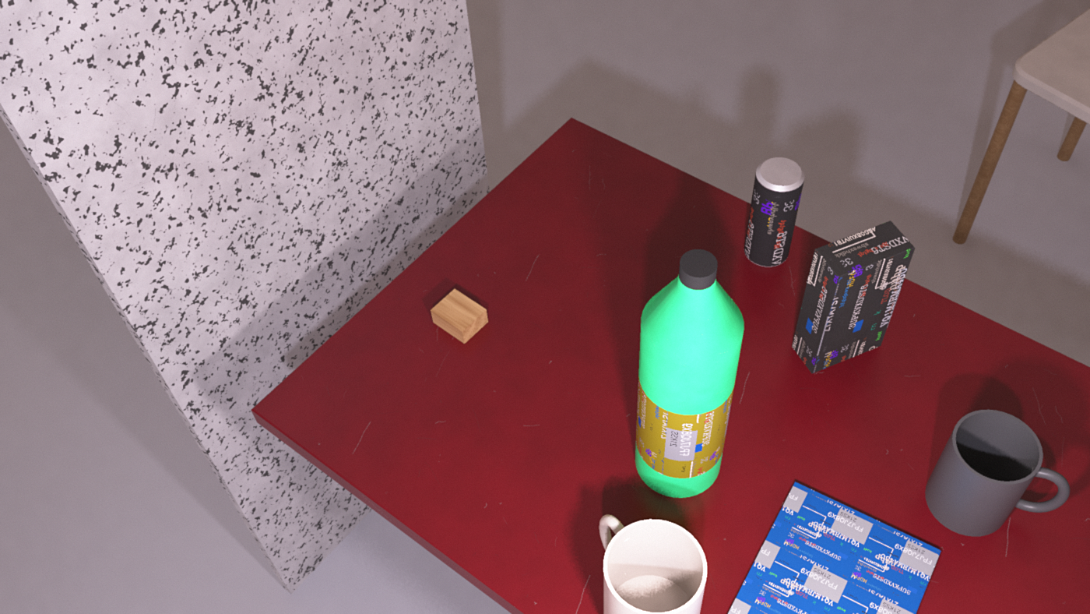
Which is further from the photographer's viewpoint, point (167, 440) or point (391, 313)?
point (167, 440)

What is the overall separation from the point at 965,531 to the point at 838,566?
133 millimetres

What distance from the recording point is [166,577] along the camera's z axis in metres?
1.820

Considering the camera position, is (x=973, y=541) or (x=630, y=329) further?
(x=630, y=329)

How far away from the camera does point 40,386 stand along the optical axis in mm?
2091

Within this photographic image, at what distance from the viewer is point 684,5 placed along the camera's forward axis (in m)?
2.780

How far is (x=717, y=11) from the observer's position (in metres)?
2.756

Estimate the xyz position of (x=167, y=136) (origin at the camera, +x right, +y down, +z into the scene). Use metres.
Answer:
(-0.403, -0.181, 1.101)

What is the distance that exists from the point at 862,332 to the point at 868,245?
0.122m

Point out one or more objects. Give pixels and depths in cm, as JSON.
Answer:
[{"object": "block", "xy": [459, 315], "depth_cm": 117.1}]

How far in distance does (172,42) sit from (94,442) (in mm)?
1198

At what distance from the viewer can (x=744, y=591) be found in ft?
3.176

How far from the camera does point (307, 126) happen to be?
1.269 metres

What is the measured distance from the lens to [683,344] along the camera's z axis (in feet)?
2.803

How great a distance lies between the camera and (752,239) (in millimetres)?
1200

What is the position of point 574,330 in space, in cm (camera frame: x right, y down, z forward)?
(3.3, 2.7, 117.9)

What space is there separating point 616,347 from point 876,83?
1.678 m

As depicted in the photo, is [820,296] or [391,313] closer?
[820,296]
